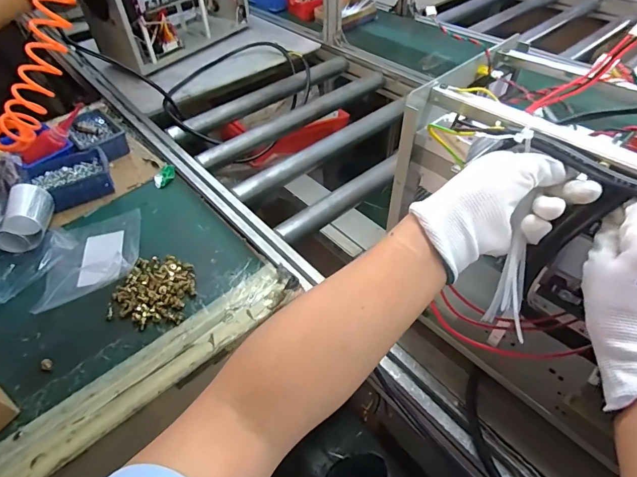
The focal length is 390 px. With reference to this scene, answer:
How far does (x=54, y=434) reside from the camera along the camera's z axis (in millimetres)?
445

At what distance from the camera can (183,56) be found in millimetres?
1200

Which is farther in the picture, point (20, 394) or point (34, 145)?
point (34, 145)

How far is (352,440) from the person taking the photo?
3.735 ft

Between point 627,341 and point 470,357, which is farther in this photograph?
point 470,357

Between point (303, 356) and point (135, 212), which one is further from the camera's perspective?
point (135, 212)

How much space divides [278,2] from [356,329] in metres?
1.468

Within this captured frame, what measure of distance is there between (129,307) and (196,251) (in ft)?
0.425

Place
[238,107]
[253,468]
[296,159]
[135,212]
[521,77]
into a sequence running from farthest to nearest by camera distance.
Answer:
[238,107], [296,159], [135,212], [521,77], [253,468]

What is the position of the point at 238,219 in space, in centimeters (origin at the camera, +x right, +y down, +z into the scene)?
(-14.2, -3.4, 68.2)

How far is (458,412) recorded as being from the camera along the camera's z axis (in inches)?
18.38

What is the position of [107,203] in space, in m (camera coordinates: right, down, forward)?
(-0.395, -0.066, 0.710)

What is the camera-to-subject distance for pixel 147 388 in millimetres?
478

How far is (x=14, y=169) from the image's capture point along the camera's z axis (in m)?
0.695

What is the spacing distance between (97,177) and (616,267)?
0.740 metres

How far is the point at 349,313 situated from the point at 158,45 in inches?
46.46

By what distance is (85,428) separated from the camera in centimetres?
44.8

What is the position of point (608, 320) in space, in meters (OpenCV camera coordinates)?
(0.191, 0.054, 0.267)

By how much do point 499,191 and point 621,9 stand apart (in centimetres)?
172.6

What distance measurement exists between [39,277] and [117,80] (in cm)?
76.0

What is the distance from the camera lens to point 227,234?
0.648 m

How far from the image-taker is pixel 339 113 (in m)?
1.300

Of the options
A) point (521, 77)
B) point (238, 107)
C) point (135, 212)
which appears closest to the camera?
point (521, 77)
